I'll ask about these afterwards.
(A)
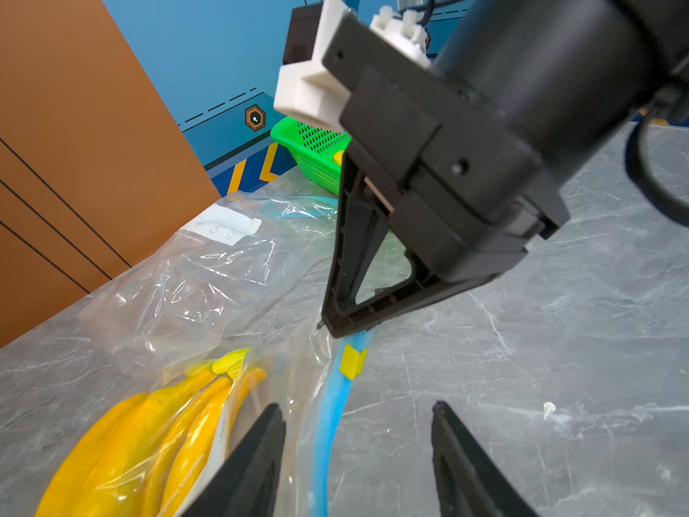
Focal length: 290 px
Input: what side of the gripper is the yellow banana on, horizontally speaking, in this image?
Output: left
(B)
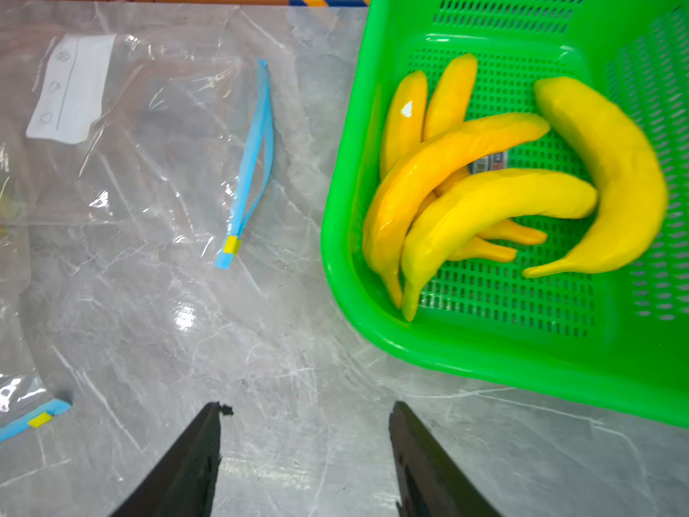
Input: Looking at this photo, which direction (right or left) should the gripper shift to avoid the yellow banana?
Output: left
